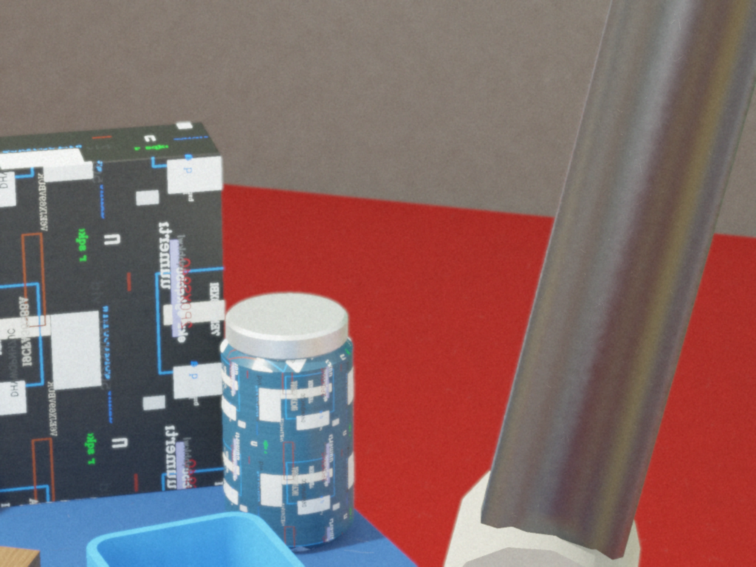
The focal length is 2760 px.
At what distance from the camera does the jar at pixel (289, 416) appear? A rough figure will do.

~1.6 metres

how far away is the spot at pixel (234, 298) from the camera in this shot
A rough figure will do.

~3.6 metres

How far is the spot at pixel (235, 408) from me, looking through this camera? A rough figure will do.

~1.6 metres

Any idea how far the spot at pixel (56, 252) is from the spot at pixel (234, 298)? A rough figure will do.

~2.0 metres

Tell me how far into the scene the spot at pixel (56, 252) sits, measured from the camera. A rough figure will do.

~1.6 metres

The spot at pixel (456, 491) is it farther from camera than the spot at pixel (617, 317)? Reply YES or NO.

YES

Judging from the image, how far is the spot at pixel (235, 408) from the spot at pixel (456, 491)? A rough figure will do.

~1.5 metres

